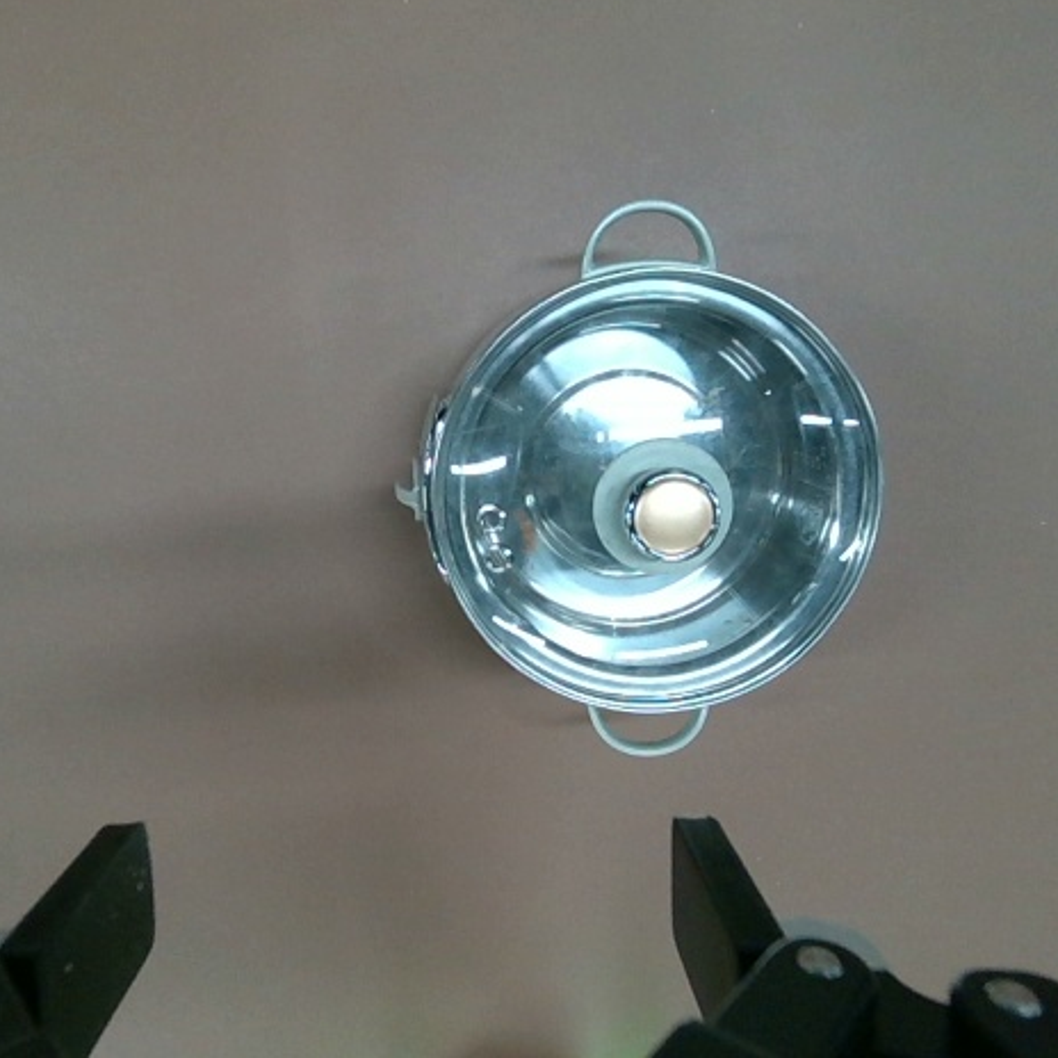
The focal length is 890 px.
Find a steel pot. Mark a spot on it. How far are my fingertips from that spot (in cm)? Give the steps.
Where the fingertips would meet: at (412, 835), depth ~ 16.4 cm
Steel pot: at (644, 486), depth ~ 42.7 cm
Ahead = object depth - fingertip depth = 42.7 - 16.4 = 26.3 cm
Right of the fingertips ~ 9.4 cm
Down from the fingertips ~ -7.3 cm
Straight-line distance = sqrt(ahead**2 + right**2 + down**2) = sqrt(26.3**2 + 9.4**2 + (-7.3)**2) = 28.9 cm
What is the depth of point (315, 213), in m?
0.58
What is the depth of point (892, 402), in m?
0.59
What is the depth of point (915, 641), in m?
0.62
